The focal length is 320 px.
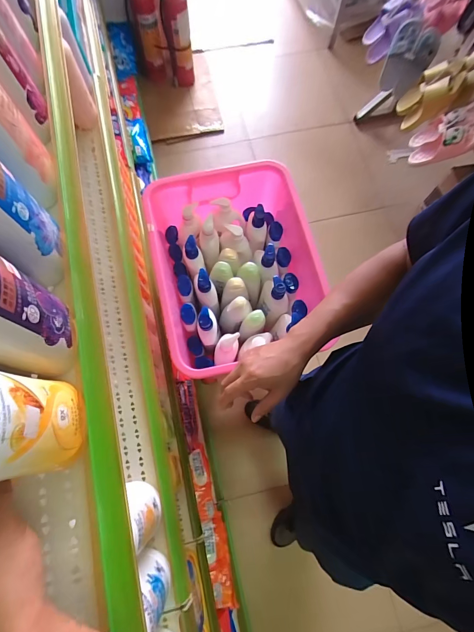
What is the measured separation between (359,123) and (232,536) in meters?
2.117

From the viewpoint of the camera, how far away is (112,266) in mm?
692

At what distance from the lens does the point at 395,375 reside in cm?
28.4

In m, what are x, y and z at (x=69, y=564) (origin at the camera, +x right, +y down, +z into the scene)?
(-0.157, 0.233, 0.275)

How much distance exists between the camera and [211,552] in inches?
39.97

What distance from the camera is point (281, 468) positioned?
54.00 inches

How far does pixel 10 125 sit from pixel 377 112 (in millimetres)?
1920

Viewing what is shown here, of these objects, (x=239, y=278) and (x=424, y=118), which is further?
(x=424, y=118)

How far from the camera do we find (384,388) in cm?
30.2

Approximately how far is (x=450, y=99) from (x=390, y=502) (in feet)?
4.864

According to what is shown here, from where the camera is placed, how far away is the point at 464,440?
20.9 cm

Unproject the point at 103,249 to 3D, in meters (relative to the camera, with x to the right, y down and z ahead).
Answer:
(-0.295, -0.145, 0.703)

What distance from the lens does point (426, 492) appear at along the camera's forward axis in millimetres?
227

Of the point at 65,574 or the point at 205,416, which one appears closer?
the point at 65,574

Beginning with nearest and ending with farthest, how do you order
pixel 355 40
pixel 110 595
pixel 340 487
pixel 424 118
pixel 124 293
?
pixel 110 595
pixel 340 487
pixel 124 293
pixel 424 118
pixel 355 40

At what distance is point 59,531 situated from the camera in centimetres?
28.6

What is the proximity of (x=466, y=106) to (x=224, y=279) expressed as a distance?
1.030 m

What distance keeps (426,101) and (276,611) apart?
1.995 metres

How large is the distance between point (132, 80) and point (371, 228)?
4.993 feet

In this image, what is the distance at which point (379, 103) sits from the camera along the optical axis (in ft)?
5.584

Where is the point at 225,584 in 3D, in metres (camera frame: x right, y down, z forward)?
(-0.038, 0.893, 0.981)

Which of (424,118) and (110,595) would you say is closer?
(110,595)

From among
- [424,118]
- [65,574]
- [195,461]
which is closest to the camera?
[65,574]
